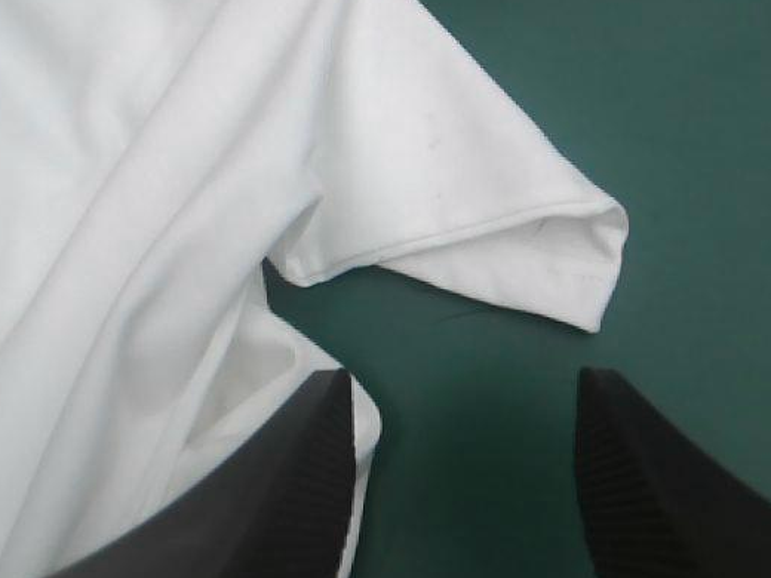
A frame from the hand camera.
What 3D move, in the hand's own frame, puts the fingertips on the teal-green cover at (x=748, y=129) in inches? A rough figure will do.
Looks like 4 in right, 1 in up and 5 in forward.
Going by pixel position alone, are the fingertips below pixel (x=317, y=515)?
No.
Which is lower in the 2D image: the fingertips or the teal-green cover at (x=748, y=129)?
The fingertips are lower in the 2D image.
